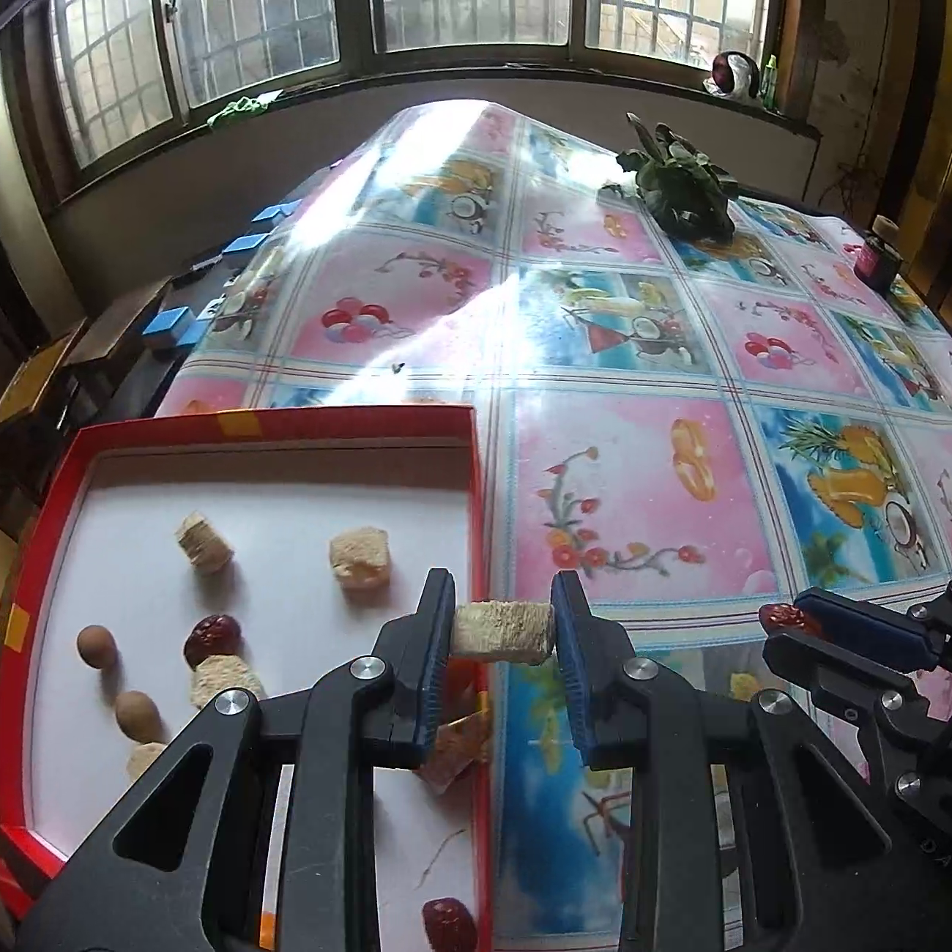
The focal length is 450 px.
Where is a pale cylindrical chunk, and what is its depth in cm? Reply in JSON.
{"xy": [503, 632], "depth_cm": 10.7}
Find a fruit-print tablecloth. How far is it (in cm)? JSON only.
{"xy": [653, 469], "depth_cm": 22.6}
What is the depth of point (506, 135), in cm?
41.0
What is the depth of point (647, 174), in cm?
40.5
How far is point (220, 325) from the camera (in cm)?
26.6
